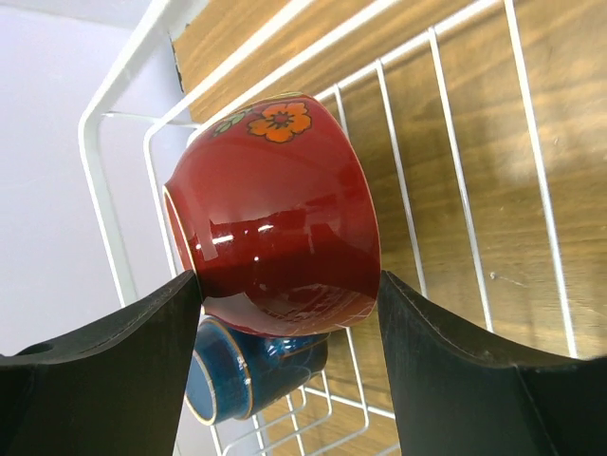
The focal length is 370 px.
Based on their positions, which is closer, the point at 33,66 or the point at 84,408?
the point at 84,408

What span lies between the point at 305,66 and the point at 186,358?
19.2cm

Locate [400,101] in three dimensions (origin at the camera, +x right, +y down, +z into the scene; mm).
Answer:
(50, -69, 196)

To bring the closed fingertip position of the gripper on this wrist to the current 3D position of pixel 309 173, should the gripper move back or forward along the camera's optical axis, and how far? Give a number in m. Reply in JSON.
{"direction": "back", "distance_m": 0.019}

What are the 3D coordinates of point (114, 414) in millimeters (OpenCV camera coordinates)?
(-42, 39, 80)

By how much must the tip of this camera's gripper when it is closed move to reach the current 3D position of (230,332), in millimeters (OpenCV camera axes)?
(-37, 39, 64)

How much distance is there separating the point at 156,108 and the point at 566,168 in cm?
36.9

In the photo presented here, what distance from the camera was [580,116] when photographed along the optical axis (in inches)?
5.61

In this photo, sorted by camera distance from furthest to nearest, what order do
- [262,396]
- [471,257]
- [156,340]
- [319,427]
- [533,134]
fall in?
[319,427], [262,396], [471,257], [533,134], [156,340]

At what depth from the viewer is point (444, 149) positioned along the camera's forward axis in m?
0.18

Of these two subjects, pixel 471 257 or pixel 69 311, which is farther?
pixel 69 311

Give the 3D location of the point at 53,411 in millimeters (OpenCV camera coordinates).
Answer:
(-42, 30, 61)

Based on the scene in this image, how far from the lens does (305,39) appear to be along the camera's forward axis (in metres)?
0.23

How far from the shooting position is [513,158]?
163 millimetres

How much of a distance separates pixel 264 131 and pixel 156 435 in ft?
0.34

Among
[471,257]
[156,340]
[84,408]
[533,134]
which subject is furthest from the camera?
[471,257]

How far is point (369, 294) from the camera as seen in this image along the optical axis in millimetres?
143

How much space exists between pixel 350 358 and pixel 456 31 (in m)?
0.21

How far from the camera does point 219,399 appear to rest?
0.658 ft

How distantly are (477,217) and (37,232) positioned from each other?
337 millimetres

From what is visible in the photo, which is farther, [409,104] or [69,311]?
[69,311]

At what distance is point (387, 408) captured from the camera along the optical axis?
250mm

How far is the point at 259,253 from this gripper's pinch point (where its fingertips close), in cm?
2.6

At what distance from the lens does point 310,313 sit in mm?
141

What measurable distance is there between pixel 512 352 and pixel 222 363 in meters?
0.17

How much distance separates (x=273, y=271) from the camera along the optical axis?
0.424 feet

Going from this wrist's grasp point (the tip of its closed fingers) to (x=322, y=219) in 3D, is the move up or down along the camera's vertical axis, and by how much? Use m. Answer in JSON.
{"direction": "up", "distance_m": 0.023}
